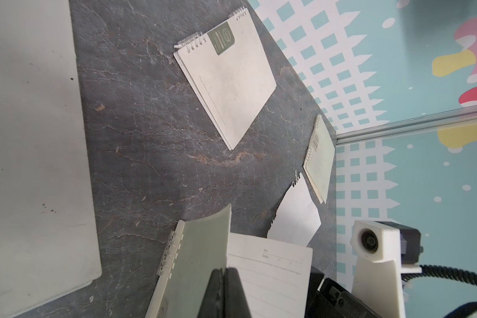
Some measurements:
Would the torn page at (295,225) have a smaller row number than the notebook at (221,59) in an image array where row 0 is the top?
No.
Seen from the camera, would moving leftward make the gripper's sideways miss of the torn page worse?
Yes.
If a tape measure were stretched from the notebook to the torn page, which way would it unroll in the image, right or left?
Right.
